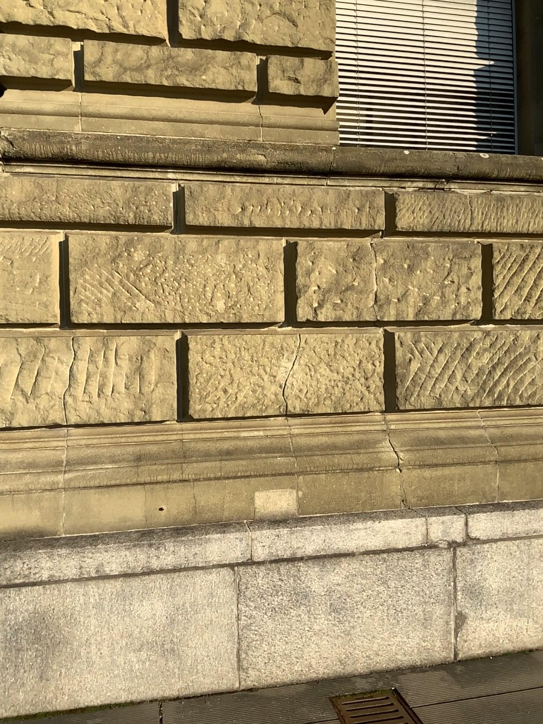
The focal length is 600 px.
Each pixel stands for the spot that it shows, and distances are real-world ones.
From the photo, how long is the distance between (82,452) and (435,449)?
1.91m

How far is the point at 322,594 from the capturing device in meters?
3.06

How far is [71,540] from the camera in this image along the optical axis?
9.31 ft

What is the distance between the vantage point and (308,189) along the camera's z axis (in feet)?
10.7

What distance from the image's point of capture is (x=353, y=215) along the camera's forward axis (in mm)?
3320

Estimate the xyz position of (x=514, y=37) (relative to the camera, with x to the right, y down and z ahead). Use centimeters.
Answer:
(176, -229, 434)

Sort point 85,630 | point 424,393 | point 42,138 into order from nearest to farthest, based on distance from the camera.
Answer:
point 85,630 → point 42,138 → point 424,393

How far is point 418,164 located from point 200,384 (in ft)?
5.67

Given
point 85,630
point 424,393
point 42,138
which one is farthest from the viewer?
point 424,393

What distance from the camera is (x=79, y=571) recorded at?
9.23 ft

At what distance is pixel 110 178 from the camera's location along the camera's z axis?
3.07 metres

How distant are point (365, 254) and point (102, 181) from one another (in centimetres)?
145

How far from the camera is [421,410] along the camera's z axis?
3.44m

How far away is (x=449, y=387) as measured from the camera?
11.4ft

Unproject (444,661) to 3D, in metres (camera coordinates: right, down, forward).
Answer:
(0.92, 1.62, 3.17)

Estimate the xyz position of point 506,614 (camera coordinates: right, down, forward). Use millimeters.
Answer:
(1289, 1419, 3283)

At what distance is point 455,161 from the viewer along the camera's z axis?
3412mm

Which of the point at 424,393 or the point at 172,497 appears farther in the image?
the point at 424,393

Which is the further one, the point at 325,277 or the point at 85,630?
the point at 325,277

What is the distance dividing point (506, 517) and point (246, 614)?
1.49 metres

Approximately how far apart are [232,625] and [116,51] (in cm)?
301

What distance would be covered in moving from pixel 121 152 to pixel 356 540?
7.71 feet

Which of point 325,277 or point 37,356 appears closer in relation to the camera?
point 37,356
